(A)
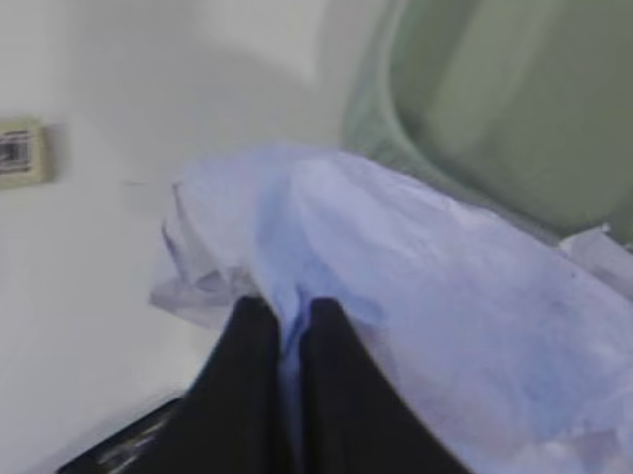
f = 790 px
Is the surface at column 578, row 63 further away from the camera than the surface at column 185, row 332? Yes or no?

yes

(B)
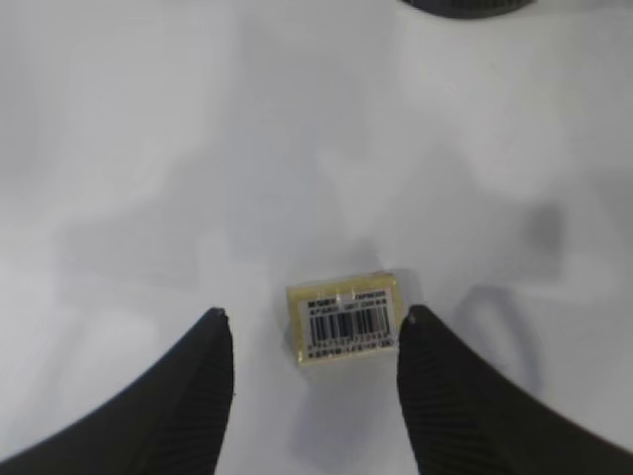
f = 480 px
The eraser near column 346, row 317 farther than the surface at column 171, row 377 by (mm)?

56 mm

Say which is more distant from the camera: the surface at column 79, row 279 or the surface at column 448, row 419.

the surface at column 79, row 279

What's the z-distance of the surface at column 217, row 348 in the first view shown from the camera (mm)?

102 mm

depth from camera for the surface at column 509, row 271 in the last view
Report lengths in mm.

156 mm

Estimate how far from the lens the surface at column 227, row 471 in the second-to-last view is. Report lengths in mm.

77 mm

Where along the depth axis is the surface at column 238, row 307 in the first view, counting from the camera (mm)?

114 mm

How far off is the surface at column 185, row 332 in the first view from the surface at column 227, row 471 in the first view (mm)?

223 mm

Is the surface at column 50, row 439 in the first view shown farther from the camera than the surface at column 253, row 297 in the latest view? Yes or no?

yes

